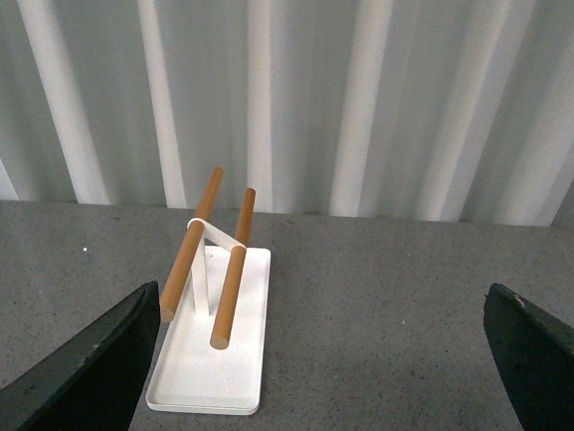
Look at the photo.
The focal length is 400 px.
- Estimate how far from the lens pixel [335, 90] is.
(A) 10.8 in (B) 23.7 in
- B
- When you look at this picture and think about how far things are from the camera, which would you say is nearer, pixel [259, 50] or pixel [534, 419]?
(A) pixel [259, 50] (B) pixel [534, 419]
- B
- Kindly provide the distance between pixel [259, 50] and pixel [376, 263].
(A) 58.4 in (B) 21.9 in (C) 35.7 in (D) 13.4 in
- D
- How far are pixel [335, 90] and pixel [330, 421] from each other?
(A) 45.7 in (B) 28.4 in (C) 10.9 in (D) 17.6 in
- D
